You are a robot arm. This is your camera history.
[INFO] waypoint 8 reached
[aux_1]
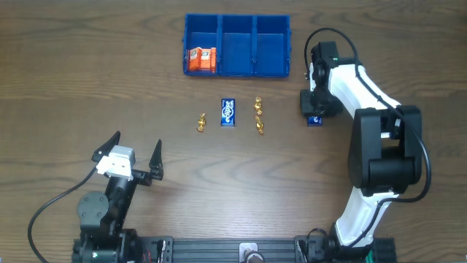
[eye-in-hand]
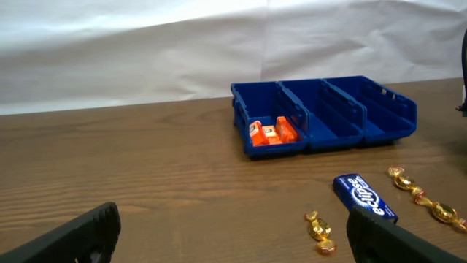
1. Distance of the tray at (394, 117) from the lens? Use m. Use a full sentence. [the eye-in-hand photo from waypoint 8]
Seen from the camera, the tray at (394, 117) lies at a depth of 0.430m.
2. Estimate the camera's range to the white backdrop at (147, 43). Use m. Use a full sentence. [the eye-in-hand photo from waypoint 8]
The white backdrop at (147, 43) has a depth from the camera of 0.526m.
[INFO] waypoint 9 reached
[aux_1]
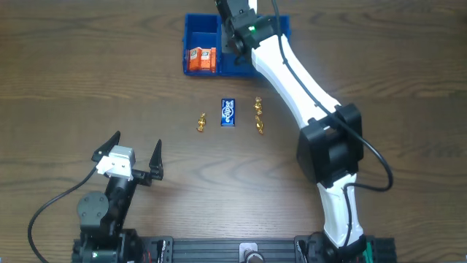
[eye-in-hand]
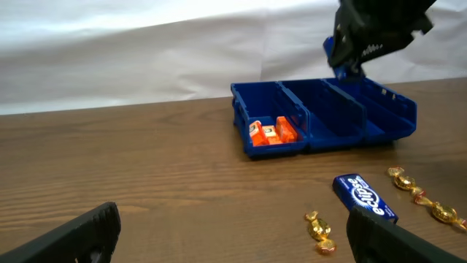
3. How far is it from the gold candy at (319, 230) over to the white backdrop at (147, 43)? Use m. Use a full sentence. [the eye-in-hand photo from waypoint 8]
A straight line from the gold candy at (319, 230) to the white backdrop at (147, 43) would be 0.493m long.
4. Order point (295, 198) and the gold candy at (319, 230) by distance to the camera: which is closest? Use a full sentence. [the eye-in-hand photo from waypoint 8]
Of point (295, 198) and the gold candy at (319, 230), the lower depth value goes to the gold candy at (319, 230).
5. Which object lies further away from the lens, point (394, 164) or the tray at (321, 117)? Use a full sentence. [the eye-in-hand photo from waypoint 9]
Comparing point (394, 164) with the tray at (321, 117), the object at greater depth is the tray at (321, 117).
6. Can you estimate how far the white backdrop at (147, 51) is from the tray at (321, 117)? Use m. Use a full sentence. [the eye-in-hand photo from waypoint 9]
The segment joining the tray at (321, 117) and the white backdrop at (147, 51) has a length of 0.411m.
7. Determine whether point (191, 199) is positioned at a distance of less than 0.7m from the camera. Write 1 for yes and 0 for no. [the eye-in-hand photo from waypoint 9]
1
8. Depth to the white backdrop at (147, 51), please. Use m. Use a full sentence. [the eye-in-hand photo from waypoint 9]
The image puts the white backdrop at (147, 51) at a depth of 0.534m.
